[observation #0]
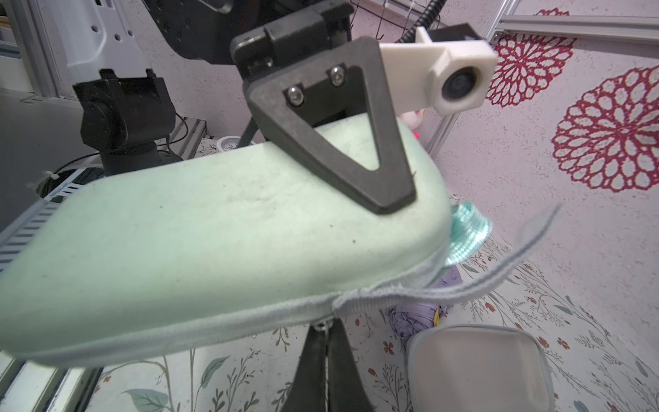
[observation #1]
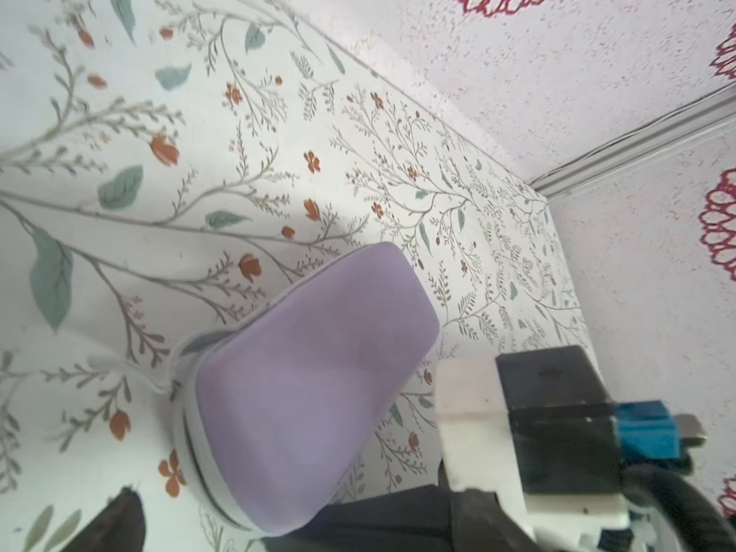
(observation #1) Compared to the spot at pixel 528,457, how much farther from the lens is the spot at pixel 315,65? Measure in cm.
20.5
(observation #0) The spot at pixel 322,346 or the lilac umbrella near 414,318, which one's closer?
spot at pixel 322,346
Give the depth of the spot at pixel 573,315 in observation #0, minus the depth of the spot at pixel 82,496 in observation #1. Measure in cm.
28.6
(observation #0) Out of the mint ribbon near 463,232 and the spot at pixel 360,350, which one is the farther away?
spot at pixel 360,350
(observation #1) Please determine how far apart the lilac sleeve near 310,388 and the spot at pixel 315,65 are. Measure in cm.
25.1
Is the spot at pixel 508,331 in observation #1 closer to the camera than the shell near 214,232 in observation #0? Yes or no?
No
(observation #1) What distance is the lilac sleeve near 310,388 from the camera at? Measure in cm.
15.9
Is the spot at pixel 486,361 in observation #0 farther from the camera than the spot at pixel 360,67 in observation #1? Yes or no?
No
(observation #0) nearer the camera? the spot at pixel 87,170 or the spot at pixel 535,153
spot at pixel 87,170
